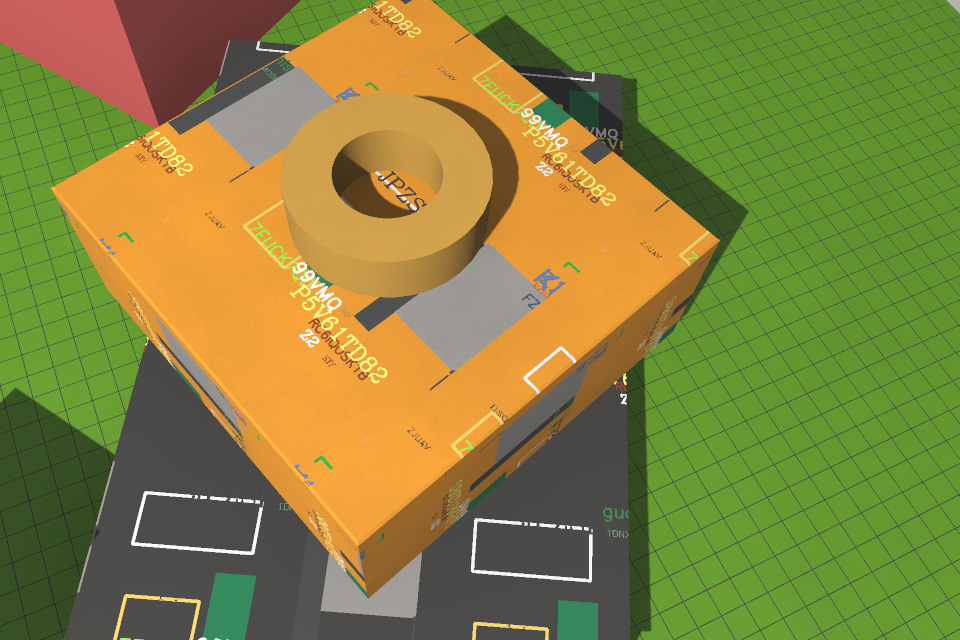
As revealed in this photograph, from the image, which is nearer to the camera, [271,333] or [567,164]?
[271,333]

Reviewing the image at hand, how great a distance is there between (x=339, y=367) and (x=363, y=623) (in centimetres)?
8.4

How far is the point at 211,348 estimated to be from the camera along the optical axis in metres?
0.256

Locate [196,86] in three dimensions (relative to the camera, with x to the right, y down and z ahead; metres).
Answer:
(-0.126, -0.104, 0.410)

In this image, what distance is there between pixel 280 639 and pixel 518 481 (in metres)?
0.089

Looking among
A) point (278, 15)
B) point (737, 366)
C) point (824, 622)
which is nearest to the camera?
point (824, 622)

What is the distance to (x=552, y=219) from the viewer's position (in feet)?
0.935

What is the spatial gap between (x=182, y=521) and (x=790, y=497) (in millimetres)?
214

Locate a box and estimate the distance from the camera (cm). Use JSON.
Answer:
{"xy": [387, 372], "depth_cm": 25.6}

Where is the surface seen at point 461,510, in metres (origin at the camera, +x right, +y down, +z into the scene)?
(-0.006, 0.060, 0.292)

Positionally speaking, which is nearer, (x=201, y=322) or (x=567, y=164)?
(x=201, y=322)

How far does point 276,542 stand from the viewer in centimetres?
29.2

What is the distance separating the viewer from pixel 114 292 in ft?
1.049

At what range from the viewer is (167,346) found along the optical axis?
0.294m

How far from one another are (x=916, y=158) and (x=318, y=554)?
321 mm

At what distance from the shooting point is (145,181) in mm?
282

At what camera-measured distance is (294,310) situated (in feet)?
0.865

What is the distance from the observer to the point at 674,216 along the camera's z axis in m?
0.288
